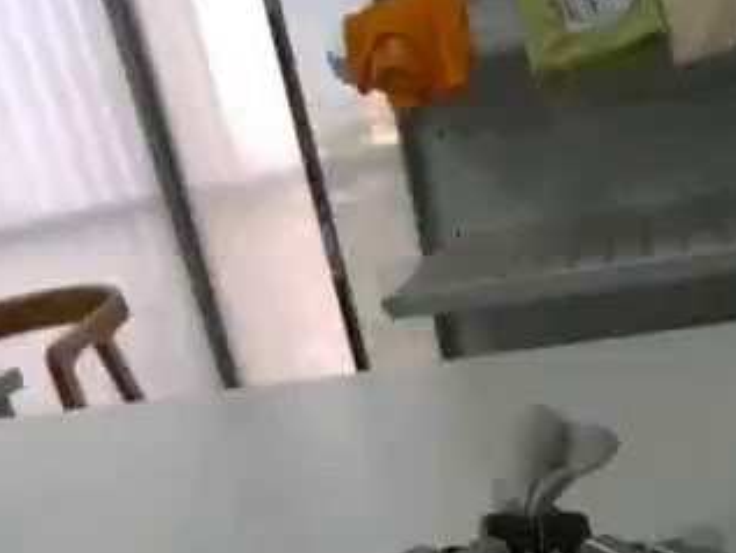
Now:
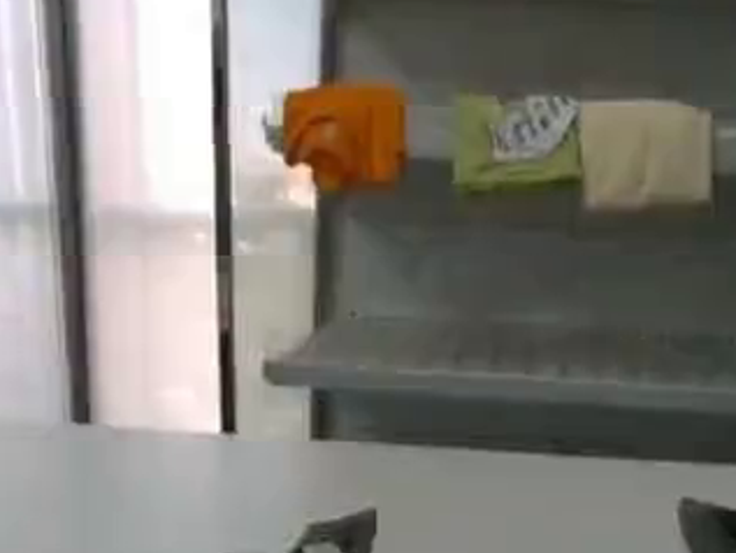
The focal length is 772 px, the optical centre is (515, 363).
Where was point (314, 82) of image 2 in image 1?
[369, 2]
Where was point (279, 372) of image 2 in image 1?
[399, 306]
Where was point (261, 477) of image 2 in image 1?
[401, 406]
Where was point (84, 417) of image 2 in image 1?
[232, 383]
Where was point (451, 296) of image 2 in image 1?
[552, 193]
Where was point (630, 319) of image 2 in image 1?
out of view
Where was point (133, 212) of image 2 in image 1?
[232, 186]
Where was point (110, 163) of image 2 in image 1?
[199, 140]
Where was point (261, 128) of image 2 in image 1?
[328, 68]
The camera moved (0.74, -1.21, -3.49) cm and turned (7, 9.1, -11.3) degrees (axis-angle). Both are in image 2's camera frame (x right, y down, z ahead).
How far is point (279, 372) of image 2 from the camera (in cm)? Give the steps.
Same point in image 1: (399, 306)
Lens distortion: small
Corrected for the turn = (399, 306) rotated by (-7, -9.1, 11.3) degrees = (275, 365)
Disparity in y = 365 - 372 = -7 px, too small to triangulate
Depth ≈ 120.5 cm
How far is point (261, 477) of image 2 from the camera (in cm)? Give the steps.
Same point in image 1: (401, 406)
Lens distortion: small
Corrected for the turn = (401, 406) rotated by (-7, -9.1, 11.3) degrees = (254, 468)
Disparity in y = 468 - 477 = -9 px, too small to triangulate
Depth ≈ 58.2 cm
